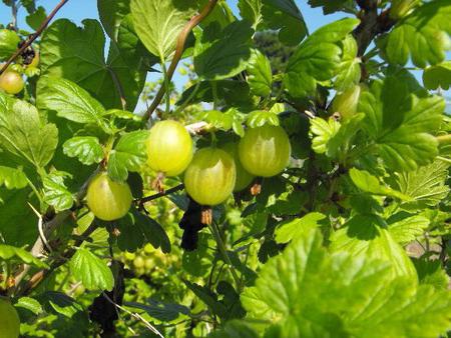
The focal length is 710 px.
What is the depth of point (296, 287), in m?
0.189
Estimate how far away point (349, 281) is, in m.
0.188
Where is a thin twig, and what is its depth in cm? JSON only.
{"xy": [55, 264], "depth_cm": 30.4}
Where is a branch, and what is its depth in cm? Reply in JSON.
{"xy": [51, 228], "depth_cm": 26.5}
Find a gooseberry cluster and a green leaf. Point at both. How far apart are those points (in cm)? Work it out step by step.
Gooseberry cluster: at (197, 166), depth ≈ 24.5 cm
Green leaf: at (89, 63), depth ≈ 29.7 cm
Offset across the image ≈ 6.4 cm
Depth offset = 29.7 − 24.5 = 5.2 cm
Distance = √(offset across the image² + depth offset²) = √(6.4² + 5.2²) = 8.2 cm
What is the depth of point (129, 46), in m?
0.273
